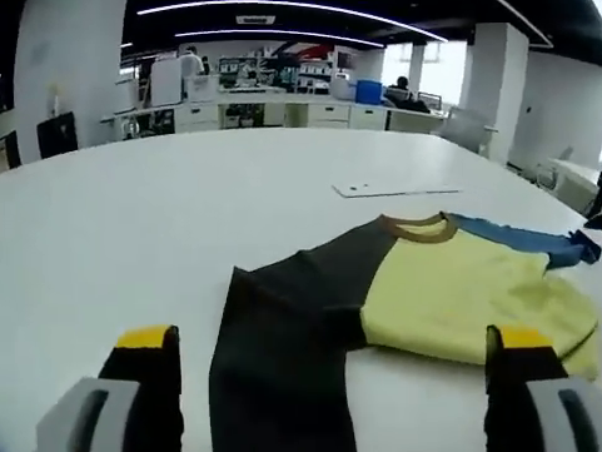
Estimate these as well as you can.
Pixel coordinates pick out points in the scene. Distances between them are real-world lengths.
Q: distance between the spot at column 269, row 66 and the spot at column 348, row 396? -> 251.6 inches.
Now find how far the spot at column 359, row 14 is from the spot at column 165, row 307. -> 221.7 inches.
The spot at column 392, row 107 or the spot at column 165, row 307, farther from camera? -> The spot at column 392, row 107.
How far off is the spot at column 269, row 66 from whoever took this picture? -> 207.5 inches.
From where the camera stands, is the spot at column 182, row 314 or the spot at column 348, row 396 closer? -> The spot at column 348, row 396.
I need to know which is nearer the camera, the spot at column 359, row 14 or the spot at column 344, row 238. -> The spot at column 344, row 238.
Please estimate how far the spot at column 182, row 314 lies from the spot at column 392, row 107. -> 109.0 inches.
